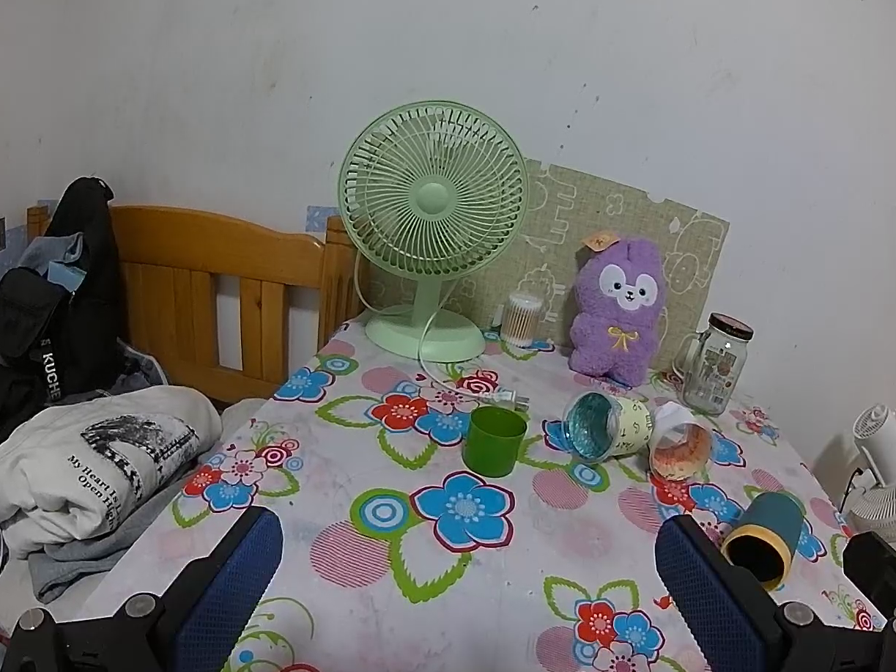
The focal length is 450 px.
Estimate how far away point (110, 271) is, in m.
0.645
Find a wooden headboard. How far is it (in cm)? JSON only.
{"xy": [174, 252], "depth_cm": 69.9}
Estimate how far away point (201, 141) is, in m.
0.638
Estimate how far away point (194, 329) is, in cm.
77.0
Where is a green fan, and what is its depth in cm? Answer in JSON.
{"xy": [434, 179], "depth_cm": 45.5}
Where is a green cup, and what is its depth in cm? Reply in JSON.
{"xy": [496, 451], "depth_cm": 39.0}
